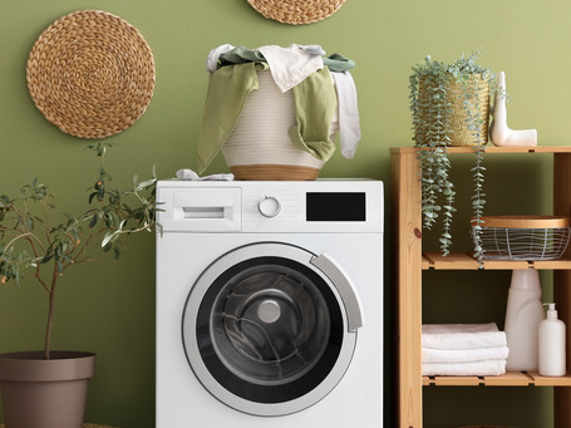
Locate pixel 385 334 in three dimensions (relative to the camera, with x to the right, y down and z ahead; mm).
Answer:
(330, 396, 3101)

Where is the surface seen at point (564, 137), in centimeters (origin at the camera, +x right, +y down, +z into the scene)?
(89, -25, 306)

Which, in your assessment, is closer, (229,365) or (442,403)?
(229,365)

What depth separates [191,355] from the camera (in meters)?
2.57

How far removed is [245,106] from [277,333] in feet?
2.12

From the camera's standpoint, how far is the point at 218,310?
2.60 metres

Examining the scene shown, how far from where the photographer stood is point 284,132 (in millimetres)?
2676

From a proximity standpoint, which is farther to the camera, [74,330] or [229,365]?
[74,330]

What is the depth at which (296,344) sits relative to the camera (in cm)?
261

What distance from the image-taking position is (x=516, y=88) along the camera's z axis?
10.0 ft

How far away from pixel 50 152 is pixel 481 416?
64.8 inches

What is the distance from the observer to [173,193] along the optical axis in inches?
102

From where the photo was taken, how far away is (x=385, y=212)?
3.09m

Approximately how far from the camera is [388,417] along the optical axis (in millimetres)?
3094

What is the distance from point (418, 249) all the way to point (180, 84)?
0.98 metres

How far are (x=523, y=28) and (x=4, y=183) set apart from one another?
5.78ft

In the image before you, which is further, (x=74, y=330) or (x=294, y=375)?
(x=74, y=330)

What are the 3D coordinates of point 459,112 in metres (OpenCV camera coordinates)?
(0.49, -0.28, 2.65)

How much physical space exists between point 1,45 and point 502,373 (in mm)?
1886

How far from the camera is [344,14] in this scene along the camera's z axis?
10.1ft

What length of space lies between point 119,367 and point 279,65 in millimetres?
1148
